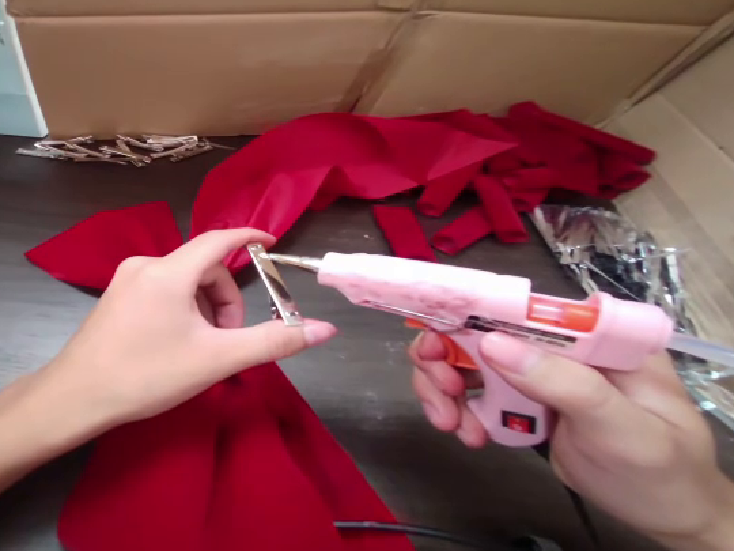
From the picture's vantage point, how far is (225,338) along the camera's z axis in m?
0.182

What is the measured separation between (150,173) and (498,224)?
1.030 ft

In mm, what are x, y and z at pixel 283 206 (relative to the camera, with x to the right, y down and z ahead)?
(-60, -72, 367)

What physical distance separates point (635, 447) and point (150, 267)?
0.171 metres

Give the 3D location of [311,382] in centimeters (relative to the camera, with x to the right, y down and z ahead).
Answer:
(-3.4, 8.7, 29.9)

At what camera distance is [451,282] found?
0.190 metres

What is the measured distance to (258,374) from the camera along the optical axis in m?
0.252

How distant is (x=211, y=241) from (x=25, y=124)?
0.374 m

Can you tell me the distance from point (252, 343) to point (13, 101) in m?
0.422

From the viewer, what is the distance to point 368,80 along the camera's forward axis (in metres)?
0.481

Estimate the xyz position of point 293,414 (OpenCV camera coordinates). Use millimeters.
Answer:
(-38, 94, 249)

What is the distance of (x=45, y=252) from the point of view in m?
0.272

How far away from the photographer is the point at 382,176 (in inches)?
17.83

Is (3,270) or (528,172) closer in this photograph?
(3,270)

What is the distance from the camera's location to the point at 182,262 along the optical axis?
18.3 centimetres

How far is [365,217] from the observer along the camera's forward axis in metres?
0.444

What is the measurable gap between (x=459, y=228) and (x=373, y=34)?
249 millimetres

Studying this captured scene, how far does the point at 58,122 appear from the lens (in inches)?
14.14

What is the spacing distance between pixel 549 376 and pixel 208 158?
0.382 m
